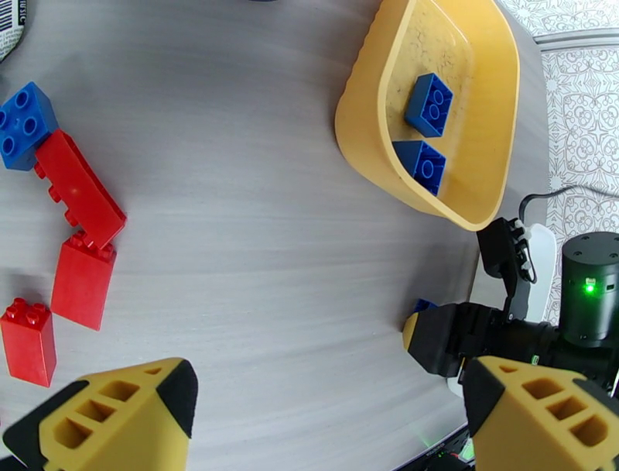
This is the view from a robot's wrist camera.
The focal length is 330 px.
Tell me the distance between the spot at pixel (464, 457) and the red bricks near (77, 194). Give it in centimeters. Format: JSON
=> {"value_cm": 69.2}
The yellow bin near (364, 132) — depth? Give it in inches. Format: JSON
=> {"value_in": 7.4}
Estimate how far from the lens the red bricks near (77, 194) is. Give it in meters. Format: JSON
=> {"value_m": 0.121}
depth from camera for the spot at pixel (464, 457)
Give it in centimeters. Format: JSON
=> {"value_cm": 45.7}
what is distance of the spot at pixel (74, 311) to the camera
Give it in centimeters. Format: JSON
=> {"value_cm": 12.4}
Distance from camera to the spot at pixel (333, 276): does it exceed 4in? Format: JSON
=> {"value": true}
